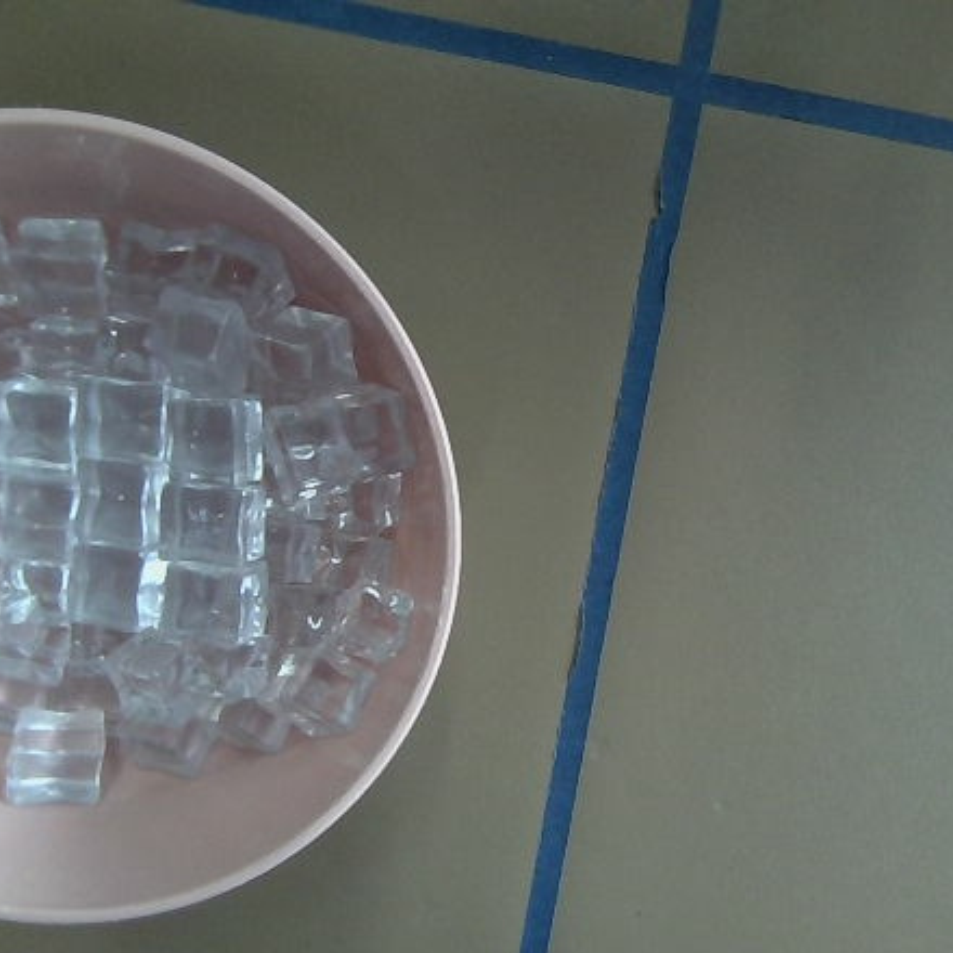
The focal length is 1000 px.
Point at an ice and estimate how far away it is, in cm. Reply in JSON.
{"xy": [57, 746], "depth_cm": 29.6}
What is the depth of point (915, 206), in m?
0.340
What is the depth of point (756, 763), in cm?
35.9
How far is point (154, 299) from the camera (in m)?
0.287
